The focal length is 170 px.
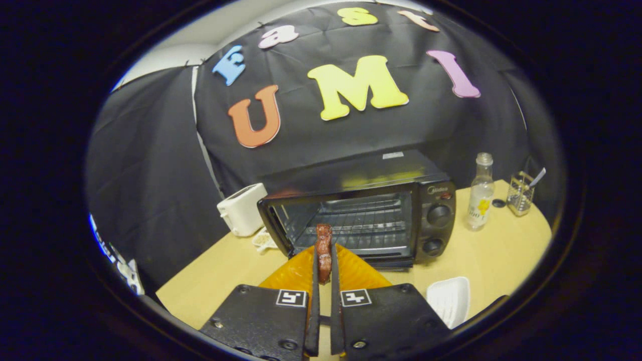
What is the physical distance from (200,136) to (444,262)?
1135 millimetres

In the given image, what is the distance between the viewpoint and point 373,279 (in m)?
0.08

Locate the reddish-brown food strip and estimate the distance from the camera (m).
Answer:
(324, 245), 0.124 m

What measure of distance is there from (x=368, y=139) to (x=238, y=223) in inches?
23.03

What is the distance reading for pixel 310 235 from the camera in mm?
380

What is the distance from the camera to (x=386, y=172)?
0.26m

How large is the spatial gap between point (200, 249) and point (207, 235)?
183 mm

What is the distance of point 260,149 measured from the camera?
2.264 feet

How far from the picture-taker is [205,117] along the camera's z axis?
0.61 m

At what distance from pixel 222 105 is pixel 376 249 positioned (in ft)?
3.00

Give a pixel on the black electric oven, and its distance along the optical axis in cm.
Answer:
[361, 215], 41.5 cm

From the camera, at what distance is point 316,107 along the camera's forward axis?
57.1 centimetres

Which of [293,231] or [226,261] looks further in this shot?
[226,261]

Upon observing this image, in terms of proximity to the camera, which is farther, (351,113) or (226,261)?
(351,113)

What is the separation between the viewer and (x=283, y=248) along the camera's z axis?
32.6 centimetres

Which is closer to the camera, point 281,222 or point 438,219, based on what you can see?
point 438,219

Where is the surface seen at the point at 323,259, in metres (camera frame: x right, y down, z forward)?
(0.001, 0.064, 0.109)

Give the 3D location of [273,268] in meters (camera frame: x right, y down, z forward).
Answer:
(-0.125, 0.245, 0.348)

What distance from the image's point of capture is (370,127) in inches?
21.36
